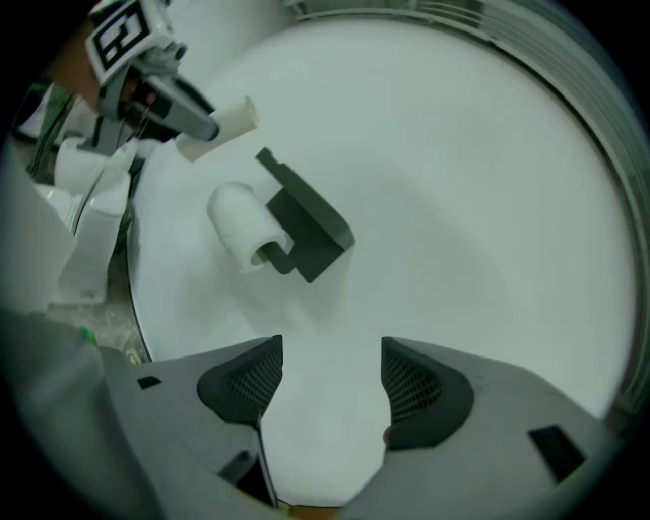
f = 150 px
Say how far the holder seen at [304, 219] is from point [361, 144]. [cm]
17.7
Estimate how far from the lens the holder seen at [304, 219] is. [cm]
24.5
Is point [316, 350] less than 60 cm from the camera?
yes
